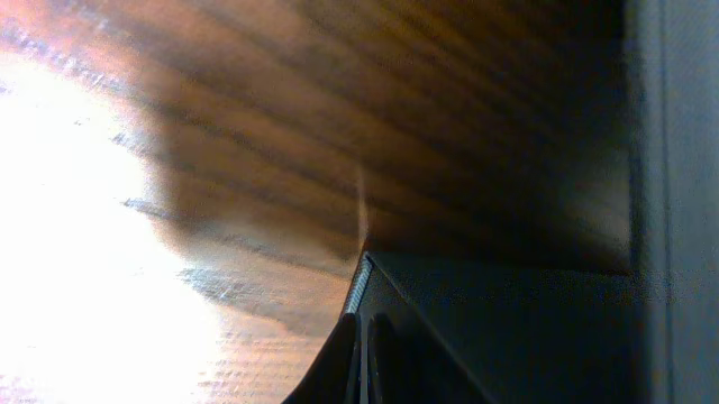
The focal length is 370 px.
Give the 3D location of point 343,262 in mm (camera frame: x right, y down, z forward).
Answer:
(-6, 18, 111)

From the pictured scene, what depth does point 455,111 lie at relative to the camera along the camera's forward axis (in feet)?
0.343

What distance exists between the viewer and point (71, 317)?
8.7cm

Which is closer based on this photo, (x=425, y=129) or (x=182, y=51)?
(x=182, y=51)

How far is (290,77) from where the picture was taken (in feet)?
0.278

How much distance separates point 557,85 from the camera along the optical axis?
0.114m

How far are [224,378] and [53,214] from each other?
0.217ft

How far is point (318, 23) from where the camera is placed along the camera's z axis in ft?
0.270

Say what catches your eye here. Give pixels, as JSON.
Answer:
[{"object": "box", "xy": [507, 326]}]

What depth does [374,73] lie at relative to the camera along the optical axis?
9.2cm

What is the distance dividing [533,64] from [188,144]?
98 millimetres

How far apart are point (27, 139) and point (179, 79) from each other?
0.031 metres

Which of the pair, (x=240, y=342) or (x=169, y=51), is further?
(x=240, y=342)

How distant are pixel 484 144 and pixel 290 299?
76mm

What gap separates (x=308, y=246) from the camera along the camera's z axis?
0.104 m

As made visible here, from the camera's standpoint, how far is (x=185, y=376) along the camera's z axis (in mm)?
106

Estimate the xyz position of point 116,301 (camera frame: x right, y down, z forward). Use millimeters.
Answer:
(-61, 25, 90)

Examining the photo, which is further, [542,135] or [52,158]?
[542,135]
